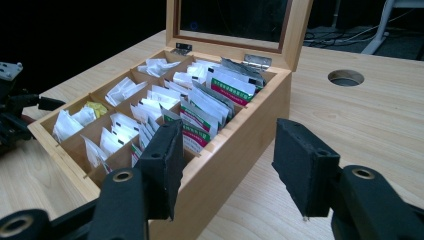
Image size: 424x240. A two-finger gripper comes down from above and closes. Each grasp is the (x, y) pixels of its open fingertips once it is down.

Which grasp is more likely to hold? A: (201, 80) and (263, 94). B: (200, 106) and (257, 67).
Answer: A

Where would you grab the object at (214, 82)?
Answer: [[205, 74], [264, 99]]

